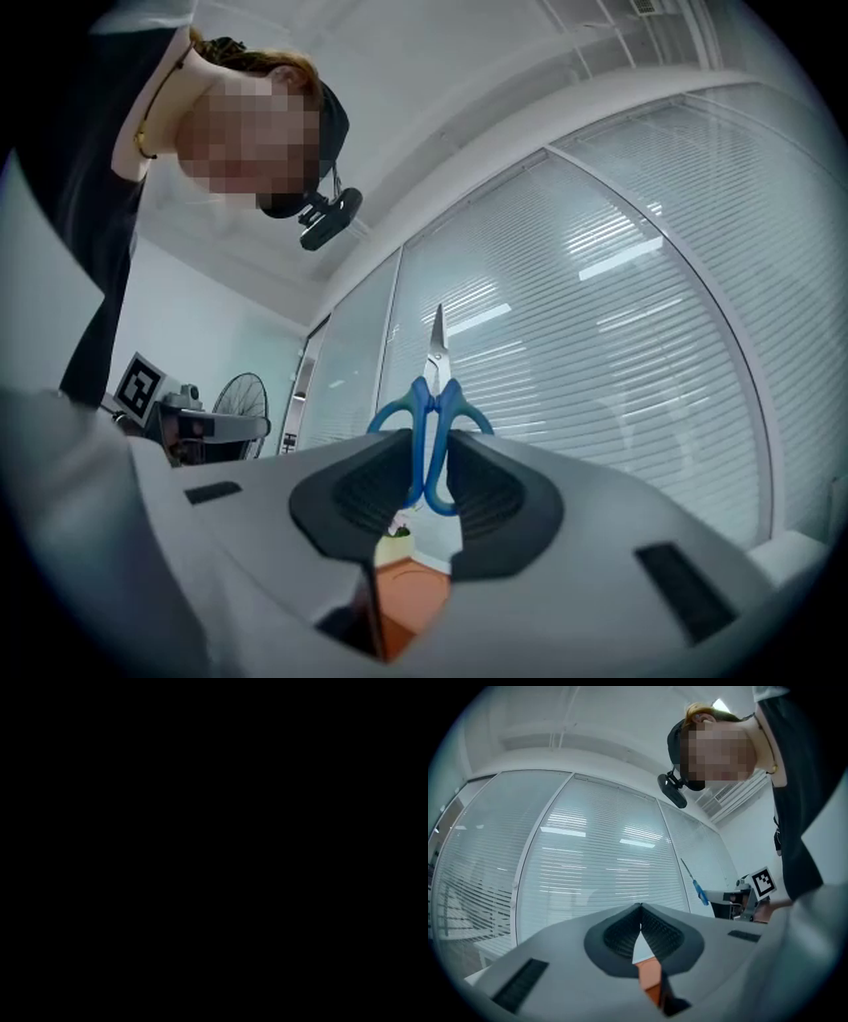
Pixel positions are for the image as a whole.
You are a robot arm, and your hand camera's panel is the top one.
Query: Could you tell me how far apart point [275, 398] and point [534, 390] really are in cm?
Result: It comes to 281.0 cm.
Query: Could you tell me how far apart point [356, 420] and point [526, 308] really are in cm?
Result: It comes to 84.5 cm.
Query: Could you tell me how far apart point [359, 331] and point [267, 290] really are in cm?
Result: It comes to 234.8 cm.
